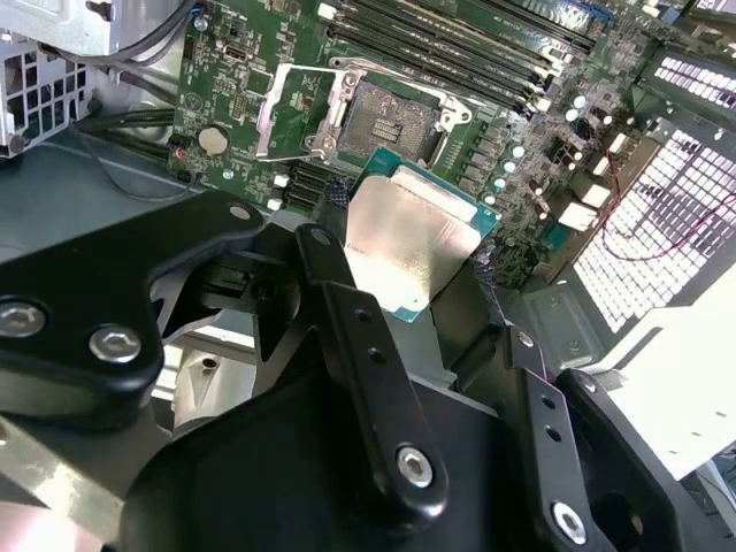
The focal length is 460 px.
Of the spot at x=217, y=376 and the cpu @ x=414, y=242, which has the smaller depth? cpu @ x=414, y=242
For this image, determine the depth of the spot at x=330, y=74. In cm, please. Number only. 30.1
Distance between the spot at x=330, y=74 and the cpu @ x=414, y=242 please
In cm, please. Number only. 20.2
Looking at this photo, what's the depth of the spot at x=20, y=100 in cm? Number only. 25.2
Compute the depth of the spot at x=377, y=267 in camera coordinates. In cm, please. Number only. 14.9
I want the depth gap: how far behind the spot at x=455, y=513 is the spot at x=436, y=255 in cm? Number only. 8.0
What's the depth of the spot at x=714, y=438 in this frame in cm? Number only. 51.4
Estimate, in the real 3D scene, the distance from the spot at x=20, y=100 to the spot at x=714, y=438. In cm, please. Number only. 70.6
